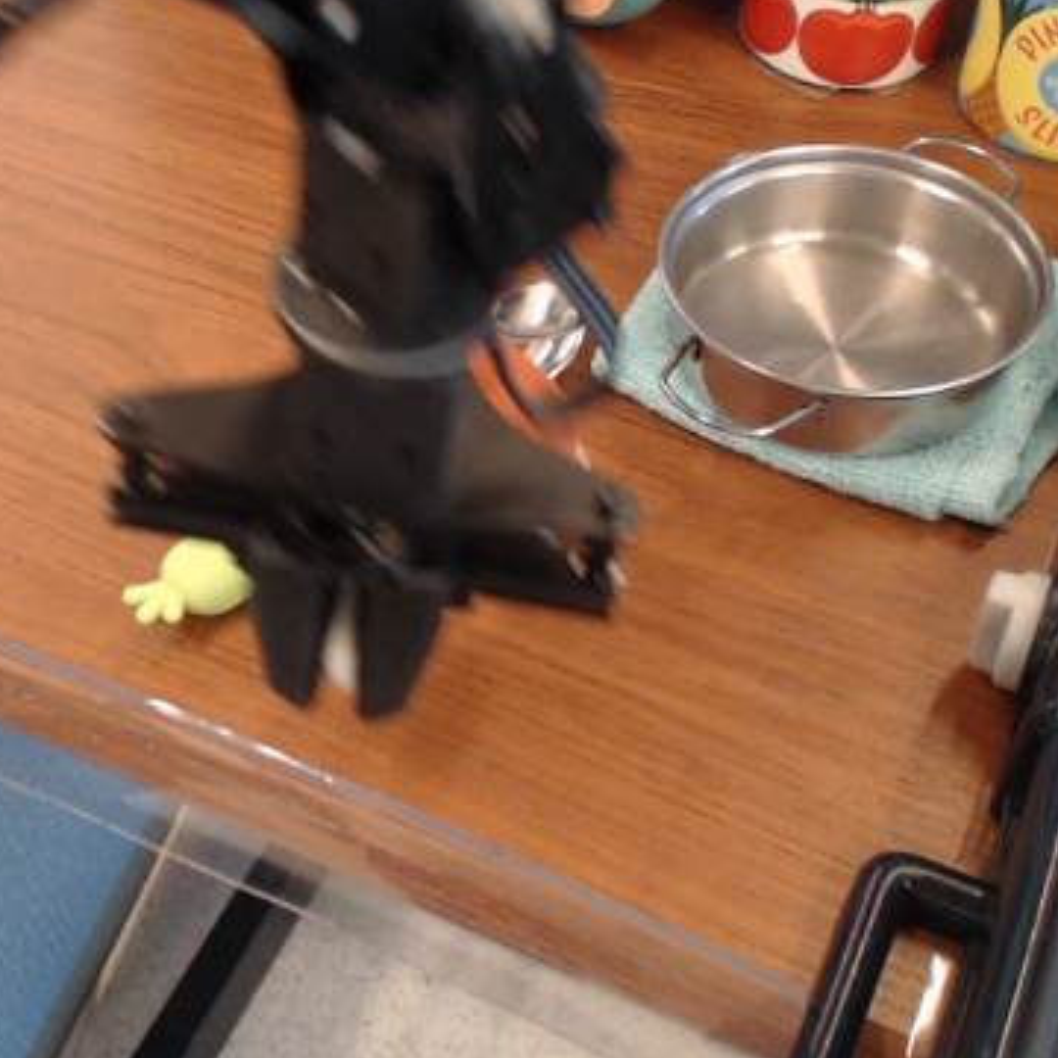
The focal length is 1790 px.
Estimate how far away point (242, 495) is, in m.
0.350
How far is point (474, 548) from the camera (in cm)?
34.7
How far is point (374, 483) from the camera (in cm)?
32.4
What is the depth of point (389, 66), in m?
0.233
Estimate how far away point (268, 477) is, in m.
0.330
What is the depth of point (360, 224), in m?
0.283
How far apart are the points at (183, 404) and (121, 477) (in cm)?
2.0
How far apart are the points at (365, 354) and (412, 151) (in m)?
0.036
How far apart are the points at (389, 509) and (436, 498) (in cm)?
0.9
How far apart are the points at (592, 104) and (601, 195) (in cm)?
1.5
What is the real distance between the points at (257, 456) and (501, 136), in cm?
9.8
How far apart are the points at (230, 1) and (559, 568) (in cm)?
16.3
